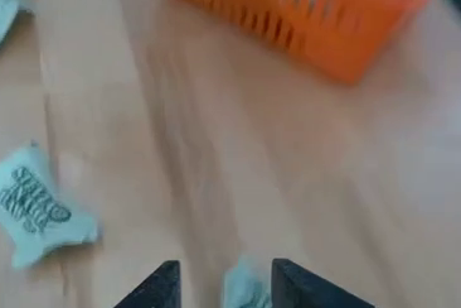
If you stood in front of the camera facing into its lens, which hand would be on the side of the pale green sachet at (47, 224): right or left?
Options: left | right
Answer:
right
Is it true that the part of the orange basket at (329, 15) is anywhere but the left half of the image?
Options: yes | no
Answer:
yes
